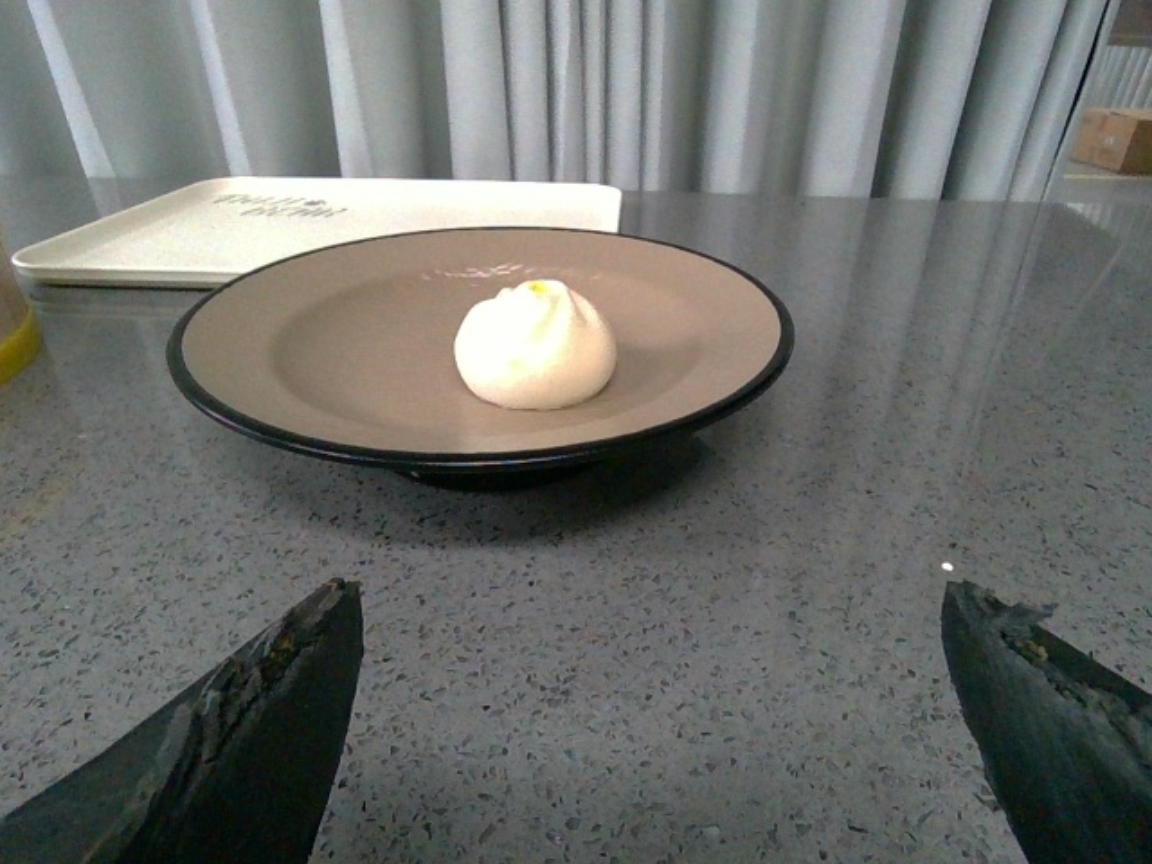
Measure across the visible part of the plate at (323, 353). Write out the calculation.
Actual size ≈ 19.8 cm
Edges: (168, 359), (789, 359)
Apparent size = 789 - 168 = 621 px
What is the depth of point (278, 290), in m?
0.293
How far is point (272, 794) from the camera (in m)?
0.077
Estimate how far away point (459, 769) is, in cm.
15.7
